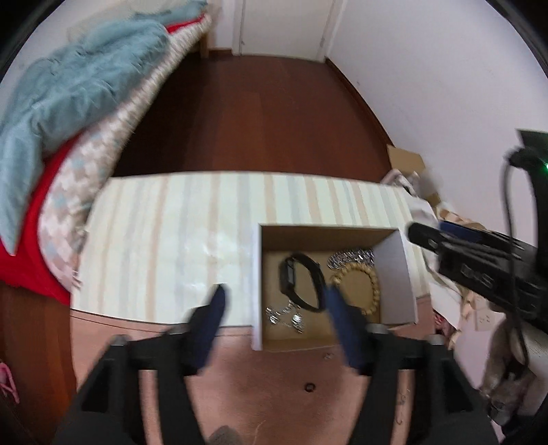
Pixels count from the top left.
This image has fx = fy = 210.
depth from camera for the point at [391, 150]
29.9 in
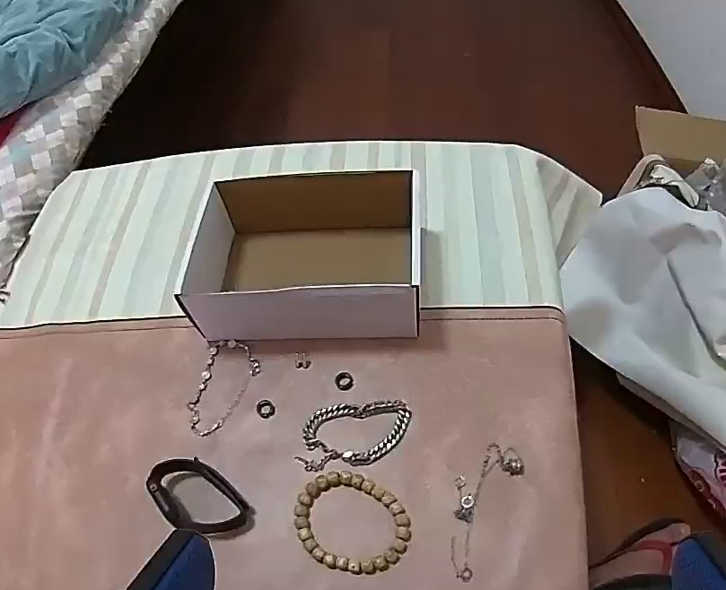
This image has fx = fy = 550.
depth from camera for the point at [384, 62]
57.7 in
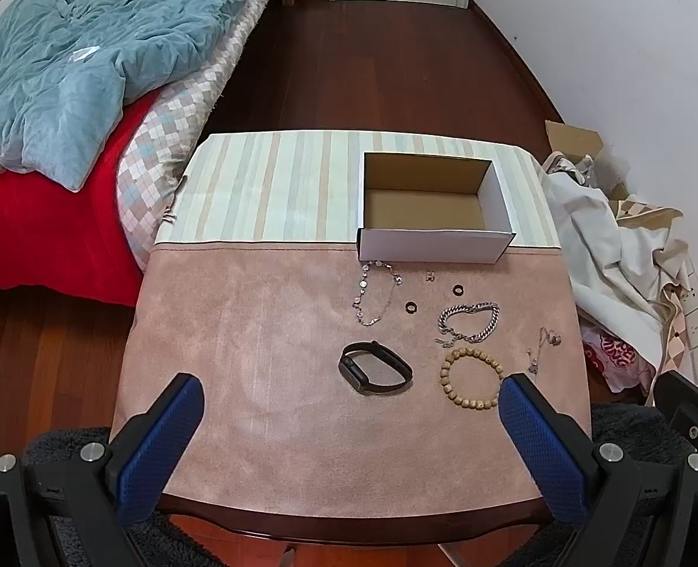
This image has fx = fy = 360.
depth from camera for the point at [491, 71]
56.8 in
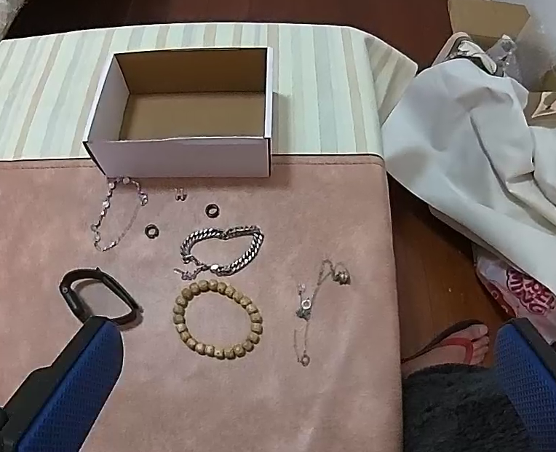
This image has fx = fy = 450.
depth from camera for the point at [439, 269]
34.7 in
